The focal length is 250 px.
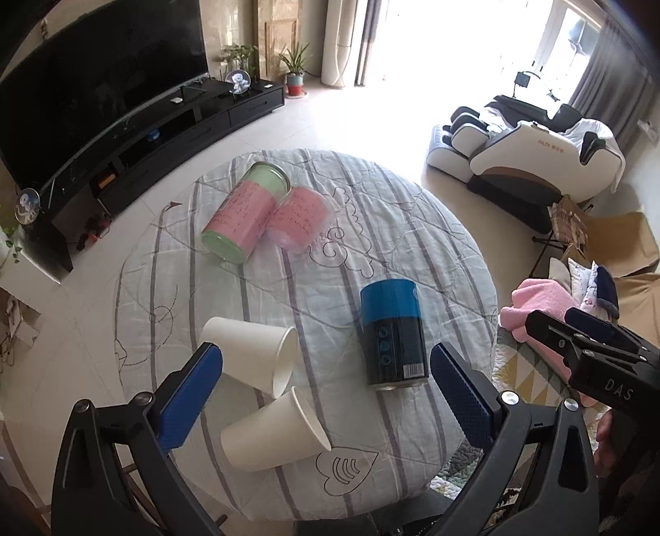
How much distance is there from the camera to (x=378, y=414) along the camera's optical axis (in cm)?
24.8

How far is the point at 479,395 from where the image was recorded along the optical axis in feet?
0.223

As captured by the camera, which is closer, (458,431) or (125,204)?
(458,431)

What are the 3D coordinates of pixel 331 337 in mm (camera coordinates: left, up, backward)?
(-9, -77, -289)

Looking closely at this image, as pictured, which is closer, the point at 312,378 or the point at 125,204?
the point at 312,378

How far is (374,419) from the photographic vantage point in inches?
9.66

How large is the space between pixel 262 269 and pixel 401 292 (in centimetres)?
17.5

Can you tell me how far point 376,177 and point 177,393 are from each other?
43.0cm

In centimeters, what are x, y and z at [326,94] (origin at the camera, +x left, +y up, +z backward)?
(-2.7, 171.8, -203.9)

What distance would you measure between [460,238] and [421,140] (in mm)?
1830

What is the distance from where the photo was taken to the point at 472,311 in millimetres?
316

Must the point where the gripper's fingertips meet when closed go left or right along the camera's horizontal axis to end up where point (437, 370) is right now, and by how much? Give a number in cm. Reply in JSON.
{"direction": "right", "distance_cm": 5.2}

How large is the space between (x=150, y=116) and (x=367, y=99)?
1.950 meters

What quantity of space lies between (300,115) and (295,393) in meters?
2.095

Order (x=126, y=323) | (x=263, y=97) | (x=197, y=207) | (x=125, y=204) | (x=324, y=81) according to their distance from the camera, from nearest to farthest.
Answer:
(x=126, y=323)
(x=197, y=207)
(x=125, y=204)
(x=263, y=97)
(x=324, y=81)

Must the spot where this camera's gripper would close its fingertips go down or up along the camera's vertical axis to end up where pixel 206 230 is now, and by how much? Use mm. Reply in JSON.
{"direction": "up", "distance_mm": 83}

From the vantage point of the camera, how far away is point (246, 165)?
411 mm

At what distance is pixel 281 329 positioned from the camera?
0.234 metres

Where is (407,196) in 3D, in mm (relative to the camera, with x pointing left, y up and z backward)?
(-141, 126, -401)

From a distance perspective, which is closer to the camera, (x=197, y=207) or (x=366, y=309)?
(x=366, y=309)

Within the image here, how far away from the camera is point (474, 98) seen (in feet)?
5.909

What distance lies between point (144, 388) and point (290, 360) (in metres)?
0.194

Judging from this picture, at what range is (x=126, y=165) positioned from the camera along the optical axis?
108.9 cm

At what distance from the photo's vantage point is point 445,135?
4.906 feet

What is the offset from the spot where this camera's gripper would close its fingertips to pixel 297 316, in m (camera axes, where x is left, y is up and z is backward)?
(0.031, -0.019, -0.167)

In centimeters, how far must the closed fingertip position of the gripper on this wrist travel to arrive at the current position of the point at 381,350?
12.9

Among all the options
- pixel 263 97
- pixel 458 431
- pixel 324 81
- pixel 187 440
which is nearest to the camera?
pixel 187 440
